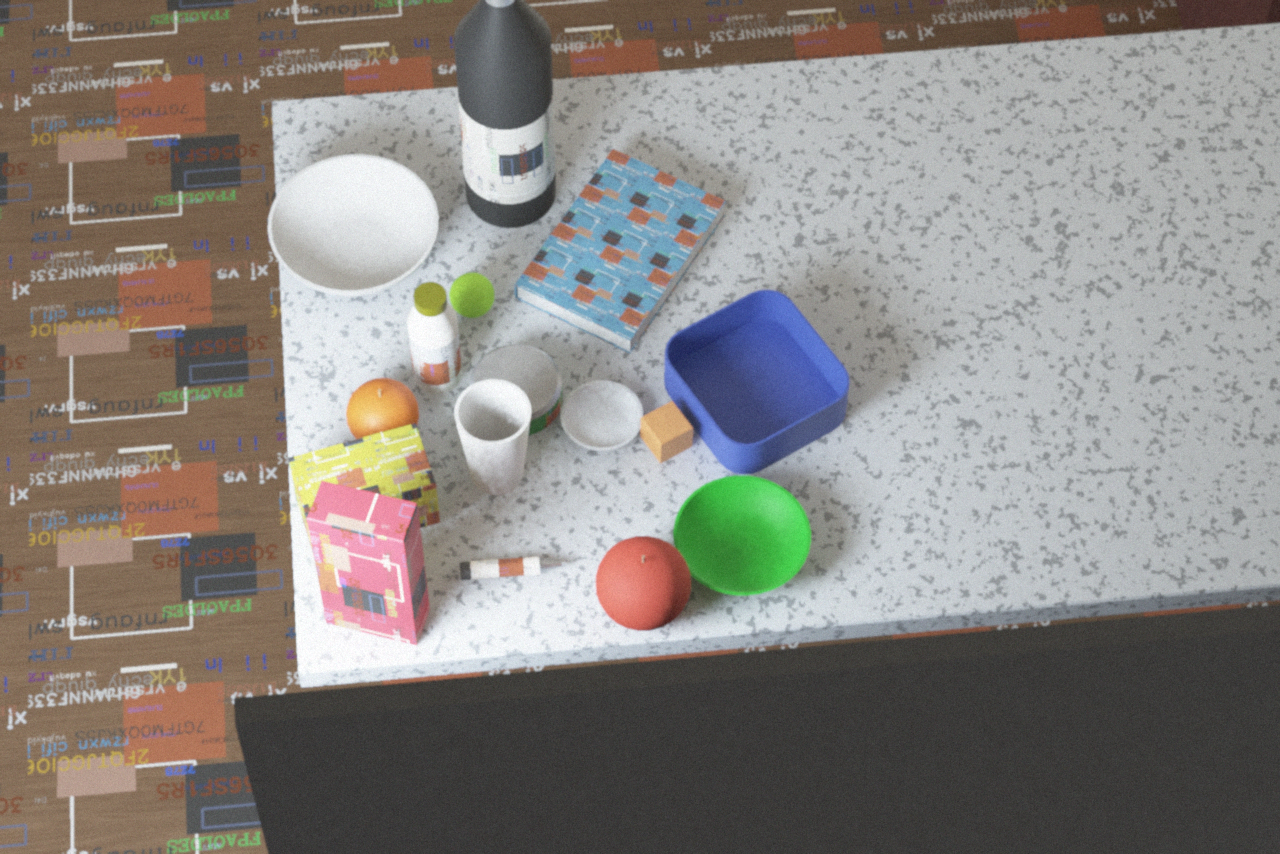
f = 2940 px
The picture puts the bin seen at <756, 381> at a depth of 2.73 metres.
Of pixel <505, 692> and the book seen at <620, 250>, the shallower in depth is pixel <505, 692>.
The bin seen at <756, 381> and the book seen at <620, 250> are 0.19 metres apart.
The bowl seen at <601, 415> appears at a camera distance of 2.71 metres.
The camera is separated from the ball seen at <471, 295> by 2.74 metres.
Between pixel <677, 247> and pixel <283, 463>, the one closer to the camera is pixel <677, 247>.
